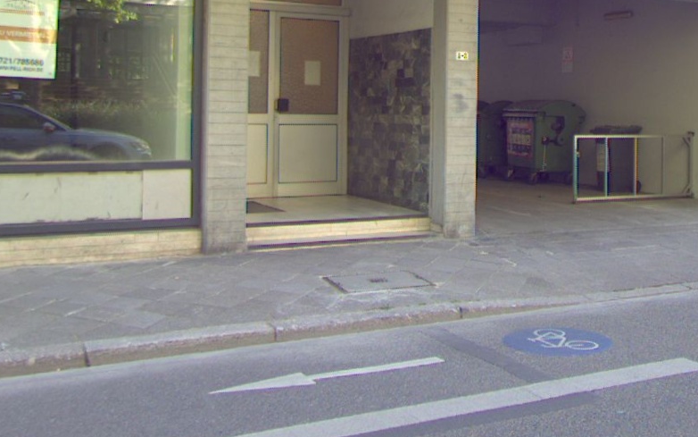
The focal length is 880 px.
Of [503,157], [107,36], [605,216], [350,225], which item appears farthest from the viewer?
[503,157]

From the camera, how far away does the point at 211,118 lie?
8315 millimetres

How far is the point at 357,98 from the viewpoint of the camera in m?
11.2

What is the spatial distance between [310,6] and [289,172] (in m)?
2.07

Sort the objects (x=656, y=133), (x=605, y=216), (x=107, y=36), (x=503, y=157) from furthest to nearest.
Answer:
1. (x=503, y=157)
2. (x=656, y=133)
3. (x=107, y=36)
4. (x=605, y=216)

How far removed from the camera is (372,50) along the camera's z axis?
35.1 ft

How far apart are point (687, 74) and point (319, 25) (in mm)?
5764

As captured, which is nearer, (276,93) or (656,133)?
(276,93)

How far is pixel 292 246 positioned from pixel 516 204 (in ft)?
12.2

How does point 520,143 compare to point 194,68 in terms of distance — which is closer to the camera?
point 194,68

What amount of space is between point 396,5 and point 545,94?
5.57 meters

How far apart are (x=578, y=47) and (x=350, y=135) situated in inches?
234

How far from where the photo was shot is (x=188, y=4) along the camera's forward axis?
8233mm

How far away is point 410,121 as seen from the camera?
32.0 ft

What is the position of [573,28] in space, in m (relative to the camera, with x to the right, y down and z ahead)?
(4.10, -3.30, 15.44)

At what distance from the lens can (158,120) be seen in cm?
936

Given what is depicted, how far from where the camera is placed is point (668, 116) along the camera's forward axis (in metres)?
13.4

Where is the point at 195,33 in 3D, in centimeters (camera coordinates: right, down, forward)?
(-142, -166, 826)

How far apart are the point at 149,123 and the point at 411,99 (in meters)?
2.83

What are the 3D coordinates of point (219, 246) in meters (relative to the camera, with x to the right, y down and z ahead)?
(-1.19, 0.23, 8.47)

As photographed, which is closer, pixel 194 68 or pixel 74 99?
pixel 194 68

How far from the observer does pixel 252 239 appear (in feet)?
28.4

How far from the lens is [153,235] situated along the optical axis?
8308mm
